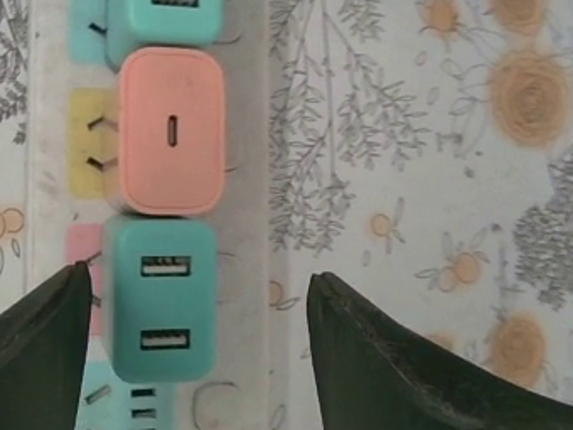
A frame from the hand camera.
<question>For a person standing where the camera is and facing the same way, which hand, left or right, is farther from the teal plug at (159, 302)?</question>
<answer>right</answer>
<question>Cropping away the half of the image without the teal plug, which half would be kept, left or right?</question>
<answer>left</answer>
